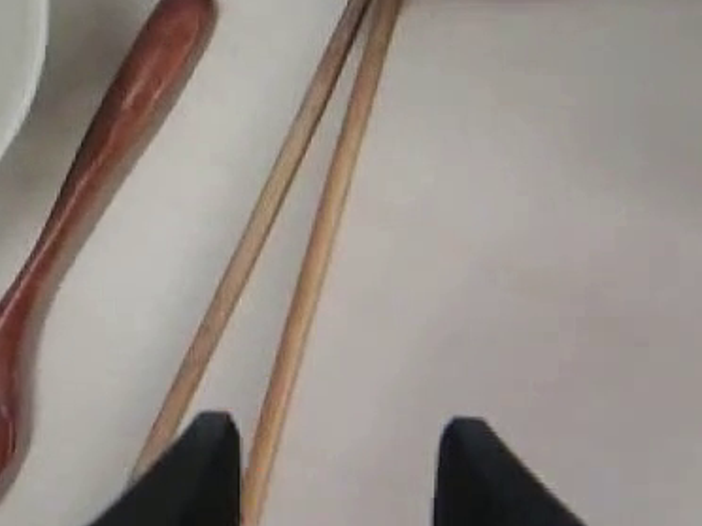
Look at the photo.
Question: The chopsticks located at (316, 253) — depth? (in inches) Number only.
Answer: 10.5

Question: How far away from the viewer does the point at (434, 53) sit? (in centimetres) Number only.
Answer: 26.8

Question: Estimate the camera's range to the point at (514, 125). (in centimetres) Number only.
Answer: 26.8

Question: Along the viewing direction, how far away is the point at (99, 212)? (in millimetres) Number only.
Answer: 269

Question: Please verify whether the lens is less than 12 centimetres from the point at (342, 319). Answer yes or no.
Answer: No

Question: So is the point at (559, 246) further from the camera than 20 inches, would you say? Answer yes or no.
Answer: No

